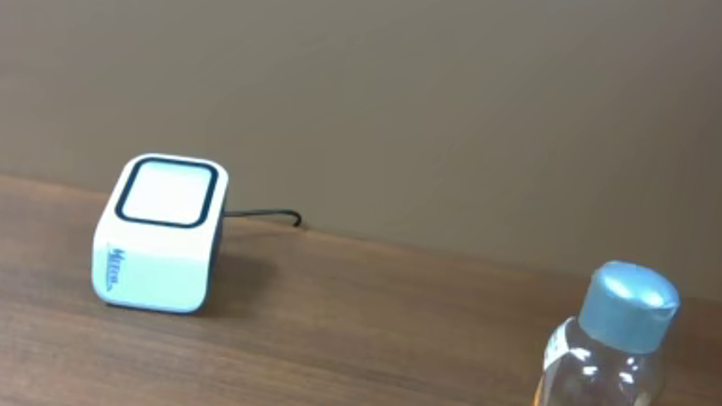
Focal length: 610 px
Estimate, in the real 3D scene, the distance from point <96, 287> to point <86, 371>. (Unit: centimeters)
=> It comes to 8.8 centimeters.
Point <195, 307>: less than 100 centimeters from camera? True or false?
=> True
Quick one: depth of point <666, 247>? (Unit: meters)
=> Estimated at 0.618 meters.
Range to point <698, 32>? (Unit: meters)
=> Close to 0.550 meters.
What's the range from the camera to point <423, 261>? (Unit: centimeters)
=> Point <423, 261> sits about 61.0 centimeters away.
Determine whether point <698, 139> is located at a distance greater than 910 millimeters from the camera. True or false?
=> False
